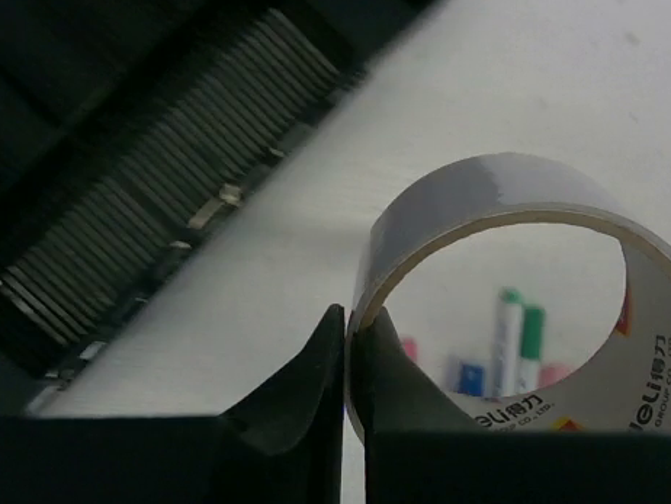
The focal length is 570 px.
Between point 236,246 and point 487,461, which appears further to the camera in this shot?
point 236,246

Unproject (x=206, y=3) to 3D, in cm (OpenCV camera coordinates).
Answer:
(-6.4, -12.5, 29.2)

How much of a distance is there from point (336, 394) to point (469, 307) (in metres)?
0.233

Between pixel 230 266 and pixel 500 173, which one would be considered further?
pixel 230 266

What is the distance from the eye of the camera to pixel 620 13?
325 mm

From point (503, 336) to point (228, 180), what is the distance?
0.174 meters

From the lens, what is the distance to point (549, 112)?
322 mm

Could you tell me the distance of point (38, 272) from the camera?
11.94 inches

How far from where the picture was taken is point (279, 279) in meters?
0.315

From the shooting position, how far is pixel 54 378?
30.5 centimetres

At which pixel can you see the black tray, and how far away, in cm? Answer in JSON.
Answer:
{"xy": [131, 77], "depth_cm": 28.9}

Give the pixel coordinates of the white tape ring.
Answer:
[493, 186]

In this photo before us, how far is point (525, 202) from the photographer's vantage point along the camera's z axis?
114mm

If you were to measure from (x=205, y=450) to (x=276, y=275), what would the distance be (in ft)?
0.915

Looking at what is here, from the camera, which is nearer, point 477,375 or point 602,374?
point 602,374

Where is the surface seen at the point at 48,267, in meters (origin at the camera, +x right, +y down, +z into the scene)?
(-0.147, 0.008, 0.304)

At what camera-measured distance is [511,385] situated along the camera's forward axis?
0.310m

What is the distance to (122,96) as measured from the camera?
0.959 feet

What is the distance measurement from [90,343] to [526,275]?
23.8 cm
